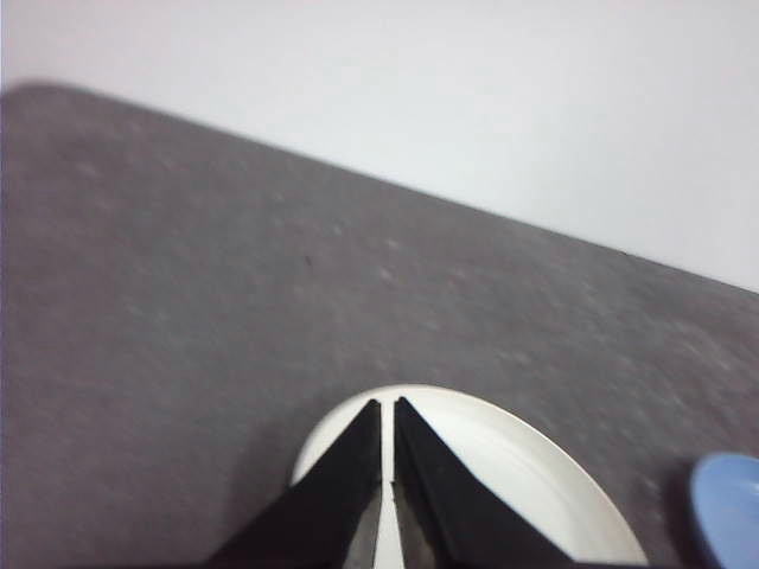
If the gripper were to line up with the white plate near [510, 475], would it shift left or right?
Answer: Right, that's it.
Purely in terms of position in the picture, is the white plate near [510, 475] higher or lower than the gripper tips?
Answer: In the picture, the white plate near [510, 475] appears lower than the gripper tips.
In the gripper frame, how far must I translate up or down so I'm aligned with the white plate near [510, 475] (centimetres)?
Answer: Move 16.8 cm down.
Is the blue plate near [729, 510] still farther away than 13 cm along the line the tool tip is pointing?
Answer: Yes
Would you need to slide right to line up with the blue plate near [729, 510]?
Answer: Yes
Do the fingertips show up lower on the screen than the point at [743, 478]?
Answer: No.
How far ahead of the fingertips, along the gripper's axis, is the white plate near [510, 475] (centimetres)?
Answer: Still 18.0 cm.
